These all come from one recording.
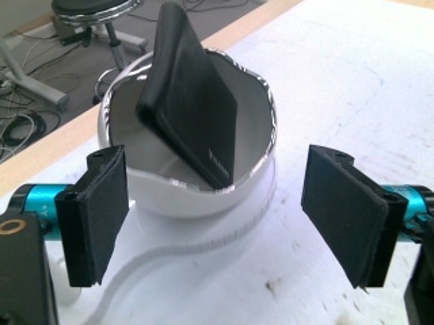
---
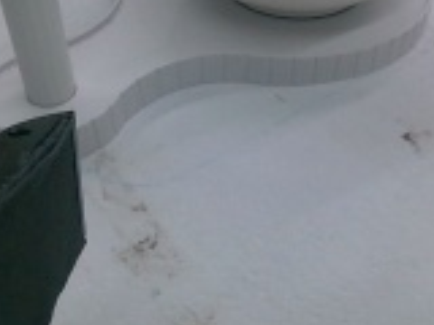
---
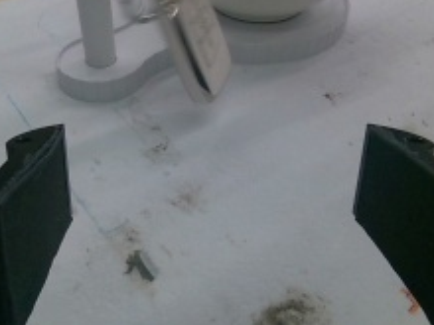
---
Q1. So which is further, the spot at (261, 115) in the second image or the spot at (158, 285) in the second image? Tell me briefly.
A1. The spot at (261, 115) in the second image is deeper.

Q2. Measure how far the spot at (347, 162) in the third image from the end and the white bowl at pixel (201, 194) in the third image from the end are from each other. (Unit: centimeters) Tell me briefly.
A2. The distance is about 10.5 centimeters.

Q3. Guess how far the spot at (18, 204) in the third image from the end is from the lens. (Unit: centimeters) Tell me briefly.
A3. 7.6 centimeters from the camera.

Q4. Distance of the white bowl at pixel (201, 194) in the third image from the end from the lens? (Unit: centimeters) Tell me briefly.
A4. Its depth is about 18.5 centimeters.

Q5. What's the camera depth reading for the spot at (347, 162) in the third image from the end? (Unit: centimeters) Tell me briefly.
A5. Looks like 9.5 centimeters.

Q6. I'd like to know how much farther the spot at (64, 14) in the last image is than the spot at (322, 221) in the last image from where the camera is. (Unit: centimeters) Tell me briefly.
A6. Close to 12.0 centimeters.

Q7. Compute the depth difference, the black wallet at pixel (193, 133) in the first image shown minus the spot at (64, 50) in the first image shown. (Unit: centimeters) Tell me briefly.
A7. I'd say -153.3 centimeters.

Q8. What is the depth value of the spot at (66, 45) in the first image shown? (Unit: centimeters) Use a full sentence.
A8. The spot at (66, 45) in the first image shown sits about 175.6 centimeters away.

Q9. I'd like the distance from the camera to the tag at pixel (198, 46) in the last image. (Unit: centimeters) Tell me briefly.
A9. About 23.5 centimeters from the camera.

